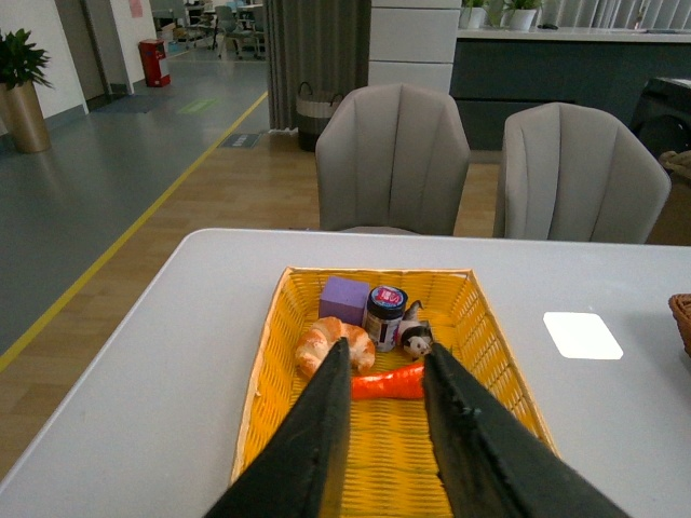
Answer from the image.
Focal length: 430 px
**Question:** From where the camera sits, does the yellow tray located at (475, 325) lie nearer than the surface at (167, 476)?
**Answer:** No

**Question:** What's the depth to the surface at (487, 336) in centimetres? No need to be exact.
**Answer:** 54 centimeters

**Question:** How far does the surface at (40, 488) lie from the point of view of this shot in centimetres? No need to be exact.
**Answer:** 42 centimeters

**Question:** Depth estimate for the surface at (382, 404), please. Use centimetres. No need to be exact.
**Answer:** 50 centimeters

